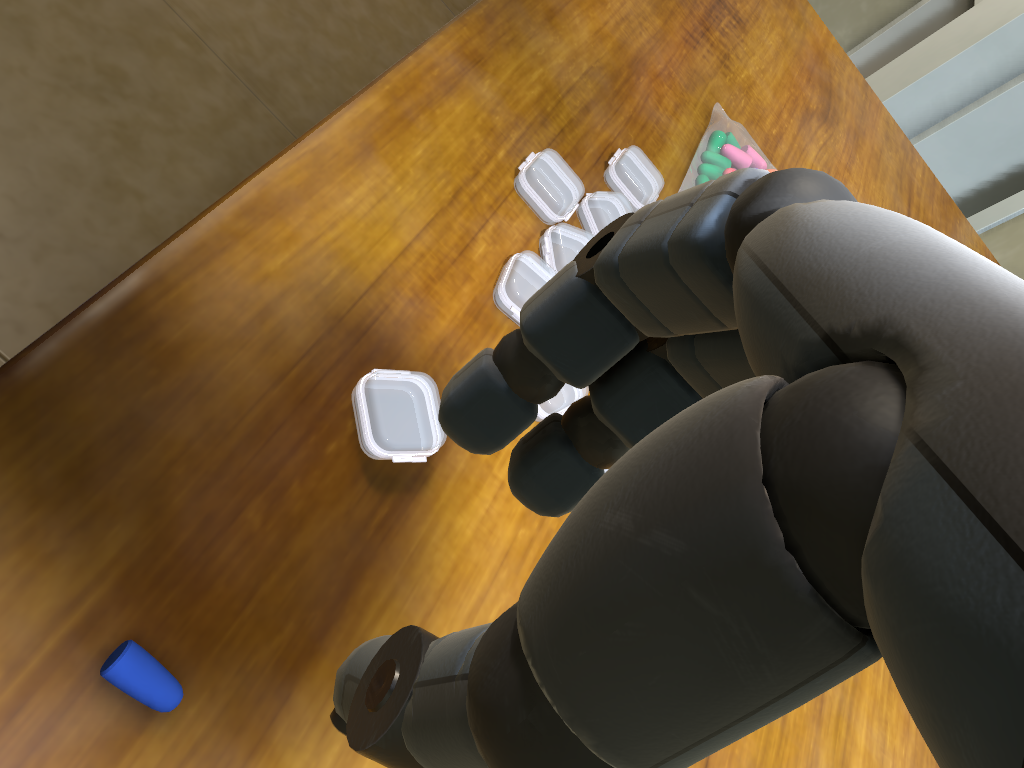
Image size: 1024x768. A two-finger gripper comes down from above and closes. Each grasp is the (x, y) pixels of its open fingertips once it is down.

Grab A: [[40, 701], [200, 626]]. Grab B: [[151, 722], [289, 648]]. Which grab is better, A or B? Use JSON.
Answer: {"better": "A", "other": "slips"}

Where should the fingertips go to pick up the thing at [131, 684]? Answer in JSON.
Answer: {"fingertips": [[104, 736], [173, 627]]}

